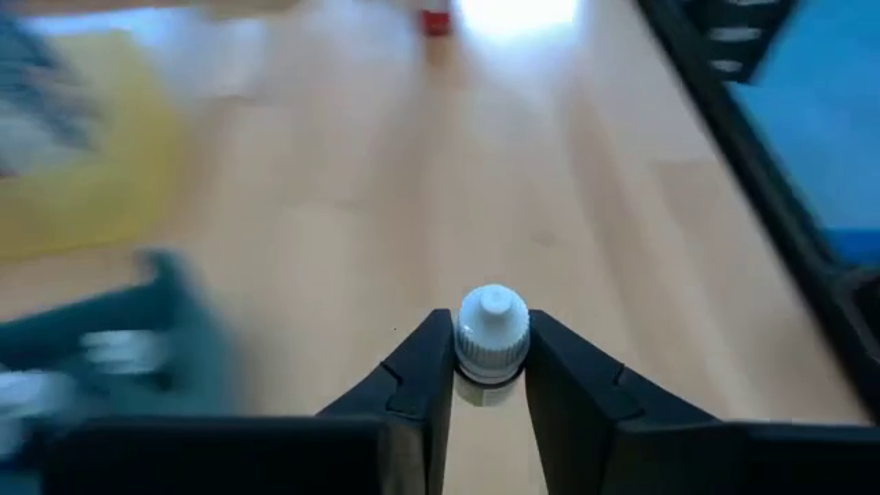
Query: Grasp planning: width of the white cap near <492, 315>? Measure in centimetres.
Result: 1.5 centimetres
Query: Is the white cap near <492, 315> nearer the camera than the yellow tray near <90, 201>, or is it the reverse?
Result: The white cap
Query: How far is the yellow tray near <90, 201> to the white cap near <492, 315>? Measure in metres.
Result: 0.268 metres
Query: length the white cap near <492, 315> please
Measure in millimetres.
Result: 21 millimetres
